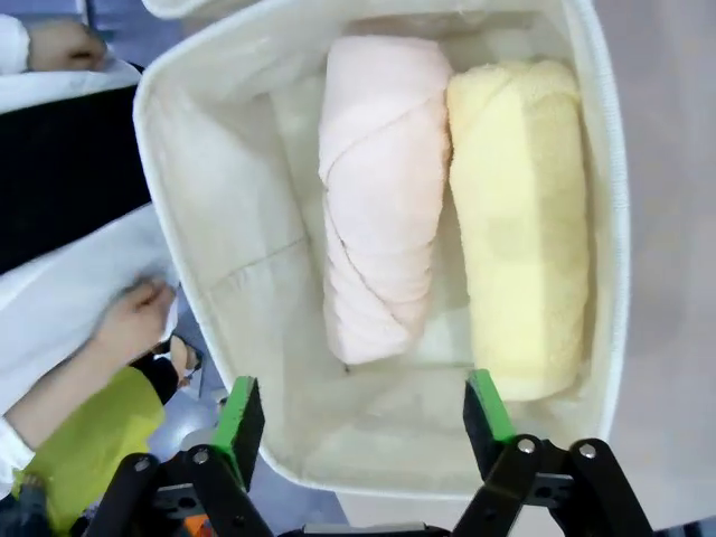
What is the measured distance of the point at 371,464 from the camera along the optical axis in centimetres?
25.8

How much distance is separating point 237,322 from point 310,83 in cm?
17.8

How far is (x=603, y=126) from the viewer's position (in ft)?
0.41

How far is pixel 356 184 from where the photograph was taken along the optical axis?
22.9 cm

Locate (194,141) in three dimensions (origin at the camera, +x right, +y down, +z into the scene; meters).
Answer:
(-0.096, -0.078, 0.217)

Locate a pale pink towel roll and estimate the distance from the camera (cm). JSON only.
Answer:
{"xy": [374, 190], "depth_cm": 22.8}

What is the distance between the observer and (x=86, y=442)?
1123 mm

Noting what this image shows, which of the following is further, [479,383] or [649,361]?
[649,361]

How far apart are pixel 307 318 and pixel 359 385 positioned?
77mm

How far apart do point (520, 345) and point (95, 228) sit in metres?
0.46

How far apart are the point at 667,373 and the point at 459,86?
0.30 metres

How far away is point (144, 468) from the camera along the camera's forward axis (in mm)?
87

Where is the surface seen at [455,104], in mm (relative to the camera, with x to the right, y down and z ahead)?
(53, -92, 202)

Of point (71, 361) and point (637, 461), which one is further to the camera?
point (71, 361)

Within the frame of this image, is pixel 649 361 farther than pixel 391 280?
Yes

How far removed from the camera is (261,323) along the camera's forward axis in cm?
27.1

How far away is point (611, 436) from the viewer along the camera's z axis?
0.32 metres

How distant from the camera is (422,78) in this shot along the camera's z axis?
19.9 cm
